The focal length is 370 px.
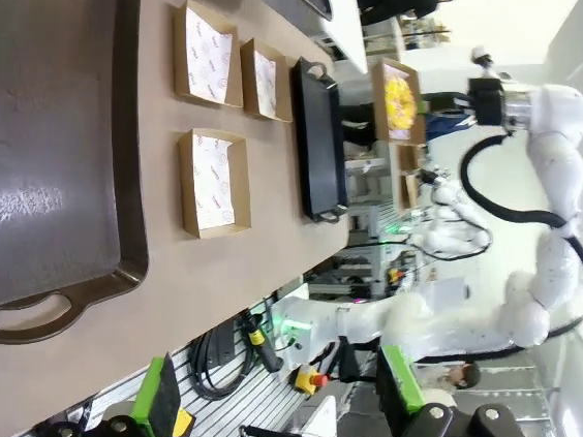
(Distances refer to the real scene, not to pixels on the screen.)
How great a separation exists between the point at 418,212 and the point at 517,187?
8.220 feet

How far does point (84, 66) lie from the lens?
0.330 metres

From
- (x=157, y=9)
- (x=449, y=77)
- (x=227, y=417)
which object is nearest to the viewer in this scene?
(x=157, y=9)

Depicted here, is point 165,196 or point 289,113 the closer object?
point 165,196

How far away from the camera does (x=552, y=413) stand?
3.011 meters

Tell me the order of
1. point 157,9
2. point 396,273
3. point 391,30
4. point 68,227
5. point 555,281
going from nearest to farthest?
point 68,227
point 157,9
point 555,281
point 396,273
point 391,30

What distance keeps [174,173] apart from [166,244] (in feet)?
0.310

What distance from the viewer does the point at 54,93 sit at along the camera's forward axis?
299 millimetres

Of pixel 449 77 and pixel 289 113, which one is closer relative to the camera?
pixel 289 113

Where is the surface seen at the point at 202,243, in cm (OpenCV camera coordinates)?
(-12.7, 3.5, 52.1)

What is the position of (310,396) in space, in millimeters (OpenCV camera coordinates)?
(67, 611, 1190)

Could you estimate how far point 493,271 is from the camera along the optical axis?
12.969 ft

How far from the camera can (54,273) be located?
0.986 ft

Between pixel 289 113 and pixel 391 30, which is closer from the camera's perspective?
pixel 289 113

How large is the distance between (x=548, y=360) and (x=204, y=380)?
4.538 metres

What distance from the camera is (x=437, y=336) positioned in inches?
32.21

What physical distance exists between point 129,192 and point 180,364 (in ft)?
1.330

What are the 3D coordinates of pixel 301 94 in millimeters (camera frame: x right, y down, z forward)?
(22, -278, 810)

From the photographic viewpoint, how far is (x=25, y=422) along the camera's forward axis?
0.244 m

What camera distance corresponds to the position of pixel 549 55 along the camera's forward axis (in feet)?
10.706

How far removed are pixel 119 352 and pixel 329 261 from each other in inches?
93.61

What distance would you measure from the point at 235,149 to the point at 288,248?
11.14 inches

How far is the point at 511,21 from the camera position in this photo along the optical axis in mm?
3292
